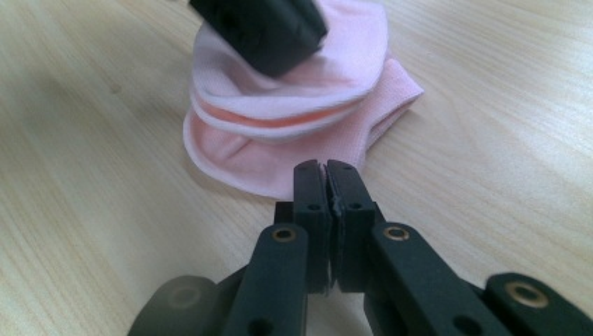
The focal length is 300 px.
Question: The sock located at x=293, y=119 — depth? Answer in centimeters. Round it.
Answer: 10 cm.

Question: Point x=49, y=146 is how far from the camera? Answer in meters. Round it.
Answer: 0.13 m.

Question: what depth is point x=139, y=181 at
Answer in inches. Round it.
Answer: 5 in.

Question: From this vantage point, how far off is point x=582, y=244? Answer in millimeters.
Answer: 106 mm.

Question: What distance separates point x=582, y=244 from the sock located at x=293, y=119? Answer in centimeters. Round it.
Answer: 11 cm.

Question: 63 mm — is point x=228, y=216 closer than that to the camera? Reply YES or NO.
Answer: NO.

